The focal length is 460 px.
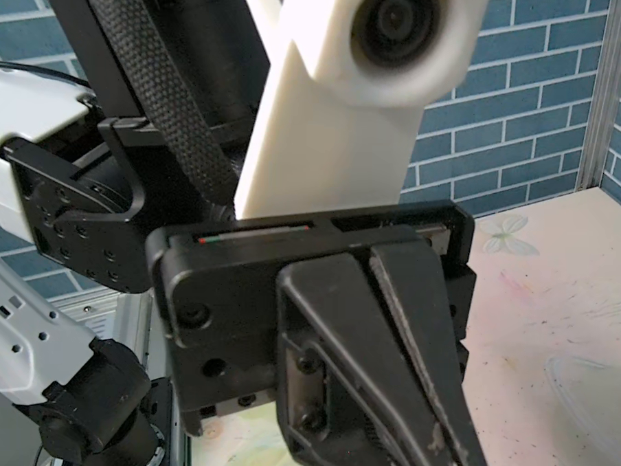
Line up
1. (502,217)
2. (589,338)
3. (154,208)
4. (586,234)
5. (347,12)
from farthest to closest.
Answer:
(502,217) → (586,234) → (589,338) → (154,208) → (347,12)

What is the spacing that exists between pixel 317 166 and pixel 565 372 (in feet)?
1.598

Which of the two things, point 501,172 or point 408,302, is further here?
point 501,172

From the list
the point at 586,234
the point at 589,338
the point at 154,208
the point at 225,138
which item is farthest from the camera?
the point at 586,234

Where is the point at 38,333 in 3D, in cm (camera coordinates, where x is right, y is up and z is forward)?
(-19.7, -7.5, 40.4)

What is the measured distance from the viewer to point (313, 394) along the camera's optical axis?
12.2 cm

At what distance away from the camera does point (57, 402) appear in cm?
41.3

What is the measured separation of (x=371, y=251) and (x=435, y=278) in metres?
0.018

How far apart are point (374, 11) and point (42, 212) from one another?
17.6 cm

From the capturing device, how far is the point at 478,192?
2.610 ft

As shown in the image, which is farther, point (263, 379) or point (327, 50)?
point (263, 379)

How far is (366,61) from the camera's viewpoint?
0.099m

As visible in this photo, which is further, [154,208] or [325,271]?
[154,208]

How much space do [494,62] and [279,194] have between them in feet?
2.177

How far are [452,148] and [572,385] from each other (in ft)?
1.343

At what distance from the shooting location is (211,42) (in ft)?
0.523

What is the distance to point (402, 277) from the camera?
0.114 m

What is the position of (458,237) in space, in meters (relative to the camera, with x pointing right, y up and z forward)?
(0.048, -0.001, 0.143)

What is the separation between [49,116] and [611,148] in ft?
2.691

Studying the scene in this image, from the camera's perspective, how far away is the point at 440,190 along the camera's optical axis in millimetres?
781

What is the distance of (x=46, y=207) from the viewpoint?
222 millimetres

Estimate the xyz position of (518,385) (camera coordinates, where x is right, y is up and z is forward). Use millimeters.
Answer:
(239, -163, 483)

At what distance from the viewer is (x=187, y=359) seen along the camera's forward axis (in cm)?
11.7
